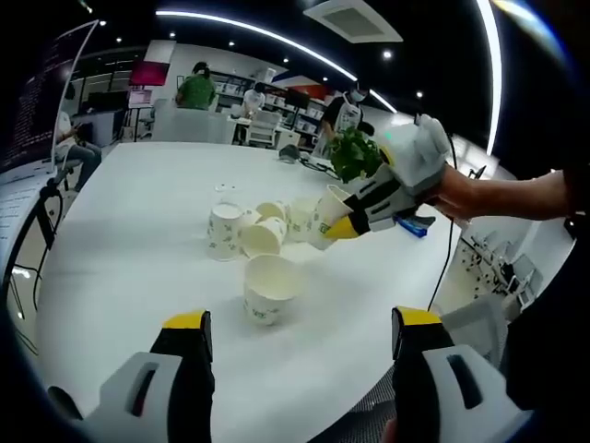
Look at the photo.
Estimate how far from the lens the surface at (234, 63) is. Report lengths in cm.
The surface at (234, 63) sits about 311.0 centimetres away.
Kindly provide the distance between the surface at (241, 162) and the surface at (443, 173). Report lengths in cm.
Approximately 79.6 centimetres.
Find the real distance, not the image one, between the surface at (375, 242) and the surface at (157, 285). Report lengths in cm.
Around 57.2 centimetres, point to point.
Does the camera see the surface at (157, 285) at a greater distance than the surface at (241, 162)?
no
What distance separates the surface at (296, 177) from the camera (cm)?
About 86.4 centimetres from the camera.
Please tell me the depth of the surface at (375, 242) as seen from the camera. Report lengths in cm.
I'd estimate 57.3 centimetres.
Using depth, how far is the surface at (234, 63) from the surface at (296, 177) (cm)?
429.9 centimetres or so.
